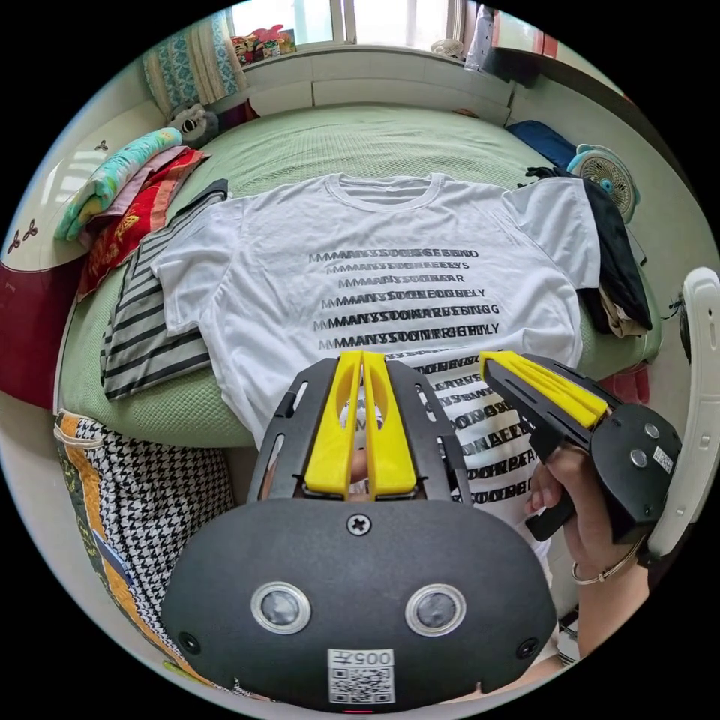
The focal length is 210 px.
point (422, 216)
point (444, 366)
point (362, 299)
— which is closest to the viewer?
point (444, 366)

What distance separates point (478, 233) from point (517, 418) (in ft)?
0.986

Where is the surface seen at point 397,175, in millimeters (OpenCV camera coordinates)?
(72, -391, 329)

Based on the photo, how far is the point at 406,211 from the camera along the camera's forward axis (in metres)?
0.294

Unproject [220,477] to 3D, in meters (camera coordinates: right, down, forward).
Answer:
(-0.460, 0.370, 0.532)

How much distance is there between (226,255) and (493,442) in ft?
1.328

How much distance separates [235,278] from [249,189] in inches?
10.69

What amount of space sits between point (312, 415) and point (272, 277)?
25.5 cm

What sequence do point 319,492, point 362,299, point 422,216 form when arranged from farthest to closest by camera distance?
1. point 422,216
2. point 362,299
3. point 319,492

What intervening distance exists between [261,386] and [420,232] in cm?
31.4

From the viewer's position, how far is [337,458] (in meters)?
0.069

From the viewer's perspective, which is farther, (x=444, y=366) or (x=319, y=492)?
(x=444, y=366)

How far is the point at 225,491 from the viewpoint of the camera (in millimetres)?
538

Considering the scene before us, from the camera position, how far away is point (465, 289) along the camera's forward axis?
0.827ft

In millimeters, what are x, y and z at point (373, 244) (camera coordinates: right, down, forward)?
(15, -172, 278)

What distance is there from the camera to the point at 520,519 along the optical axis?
13.3cm

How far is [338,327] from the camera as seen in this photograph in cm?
25.1

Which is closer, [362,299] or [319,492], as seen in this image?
[319,492]

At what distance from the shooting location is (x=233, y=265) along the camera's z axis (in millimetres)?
255

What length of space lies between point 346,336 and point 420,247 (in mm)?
177

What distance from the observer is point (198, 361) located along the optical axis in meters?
0.229

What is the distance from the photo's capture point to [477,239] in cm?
28.1

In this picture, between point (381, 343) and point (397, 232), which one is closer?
point (381, 343)
